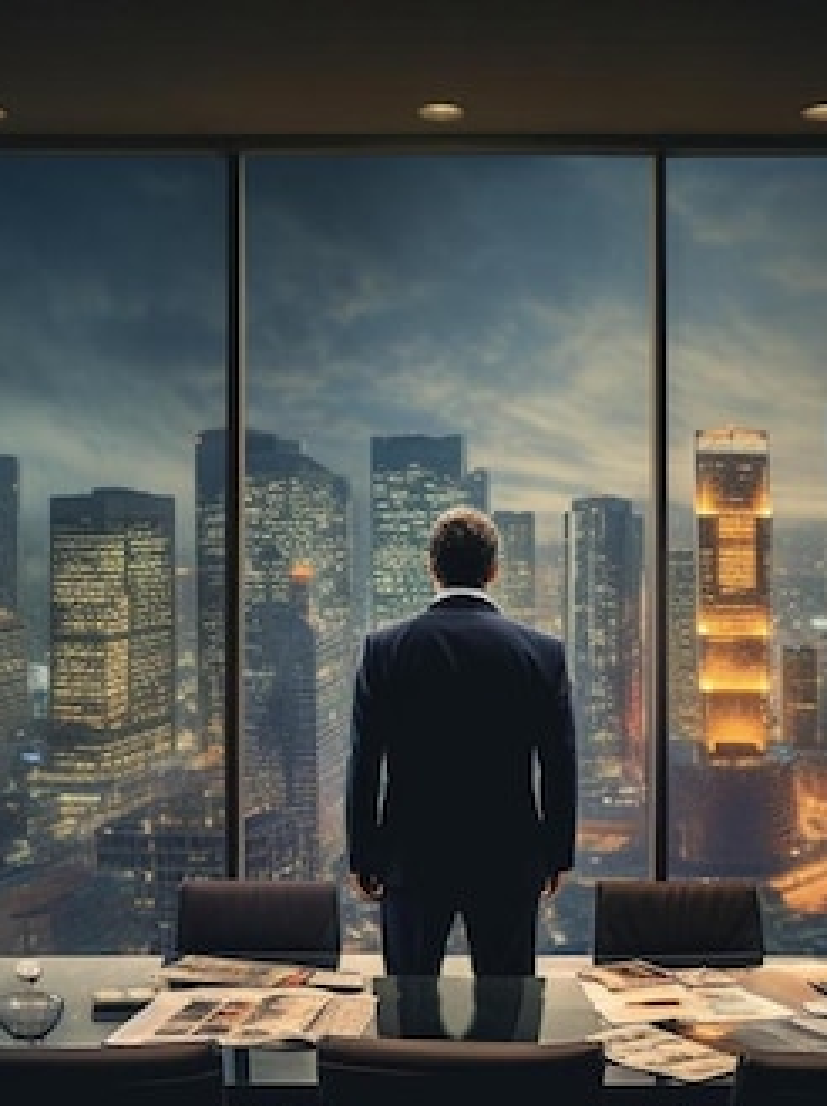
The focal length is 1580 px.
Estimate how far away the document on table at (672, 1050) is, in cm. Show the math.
Edges: (590, 1037), (734, 1070)
Physical span ≈ 24.4 cm
Span in pixels = sqrt((734 - 590)^2 + (1070 - 1037)^2) = 148 px
Depth = focal length * physical span / span in pixels = 1580 * 24.4 / 148 = 260.5 cm
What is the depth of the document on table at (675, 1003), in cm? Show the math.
Edges: (591, 1005), (793, 1010)
Physical span ≈ 38.3 cm
Span in pixels = sqrt((793 - 591)^2 + (1010 - 1005)^2) = 202 px
Depth = focal length * physical span / span in pixels = 1580 * 38.3 / 202 = 299.6 cm
